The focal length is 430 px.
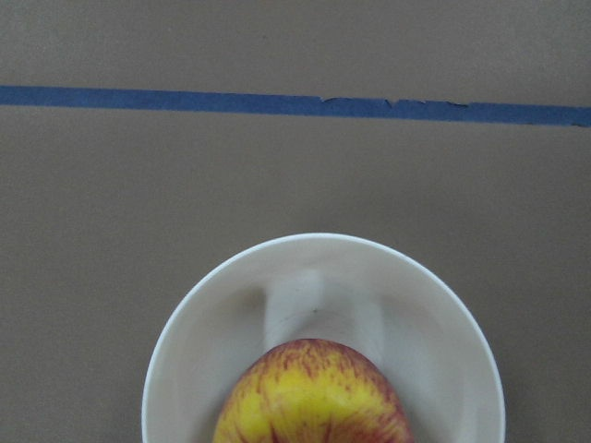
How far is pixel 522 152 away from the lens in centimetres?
19.9

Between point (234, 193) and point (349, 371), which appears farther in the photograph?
point (234, 193)

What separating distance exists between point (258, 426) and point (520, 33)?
20.8 centimetres

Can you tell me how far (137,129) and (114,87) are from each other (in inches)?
0.96

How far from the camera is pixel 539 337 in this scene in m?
0.190

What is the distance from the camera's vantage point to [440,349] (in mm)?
167

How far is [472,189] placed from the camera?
0.648 feet

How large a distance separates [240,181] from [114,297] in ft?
0.258

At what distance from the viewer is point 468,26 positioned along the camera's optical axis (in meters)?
0.206

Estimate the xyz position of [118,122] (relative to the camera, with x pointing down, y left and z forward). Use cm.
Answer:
(-4.8, 8.4, 20.5)

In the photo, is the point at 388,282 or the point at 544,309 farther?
the point at 544,309

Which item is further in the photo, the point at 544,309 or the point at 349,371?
the point at 544,309

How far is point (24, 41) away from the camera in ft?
0.690

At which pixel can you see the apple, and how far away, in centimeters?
(314, 398), 13.4 centimeters

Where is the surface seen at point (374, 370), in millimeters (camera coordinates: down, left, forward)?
(52, -28, 151)

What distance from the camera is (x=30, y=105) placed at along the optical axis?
8.13 inches

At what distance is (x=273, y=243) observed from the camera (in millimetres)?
160
